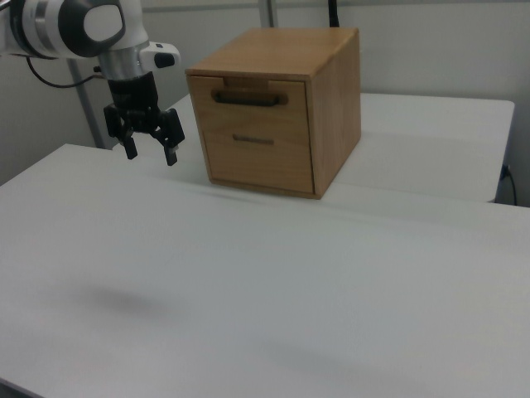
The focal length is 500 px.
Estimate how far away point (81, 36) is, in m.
0.688
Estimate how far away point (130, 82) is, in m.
0.826
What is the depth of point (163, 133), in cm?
89.0
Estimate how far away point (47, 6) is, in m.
0.679
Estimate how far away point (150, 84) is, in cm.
84.1
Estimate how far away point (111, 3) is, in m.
0.714
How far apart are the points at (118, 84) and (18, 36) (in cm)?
16.2
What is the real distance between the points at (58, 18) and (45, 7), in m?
0.031
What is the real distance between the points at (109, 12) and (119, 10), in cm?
2.3
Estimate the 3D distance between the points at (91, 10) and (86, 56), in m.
0.065
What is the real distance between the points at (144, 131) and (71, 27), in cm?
24.0
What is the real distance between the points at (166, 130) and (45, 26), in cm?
24.8
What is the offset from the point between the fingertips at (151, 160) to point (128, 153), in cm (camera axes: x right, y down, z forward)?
-4.4, -1.3, 0.4
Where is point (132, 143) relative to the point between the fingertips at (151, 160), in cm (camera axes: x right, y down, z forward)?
-3.8, -3.2, 1.0
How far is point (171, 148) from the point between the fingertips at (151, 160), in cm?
6.6
